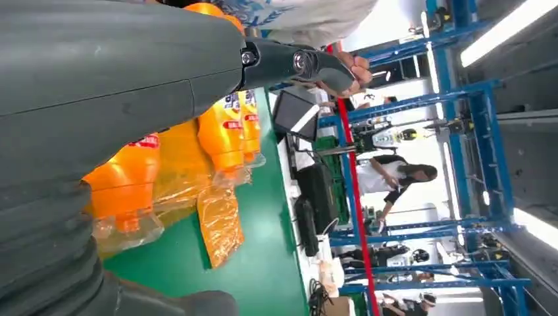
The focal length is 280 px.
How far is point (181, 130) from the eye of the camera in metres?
0.448

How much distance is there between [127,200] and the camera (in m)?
0.268

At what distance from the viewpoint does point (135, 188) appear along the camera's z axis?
27.4 cm

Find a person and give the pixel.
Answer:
(395, 178)
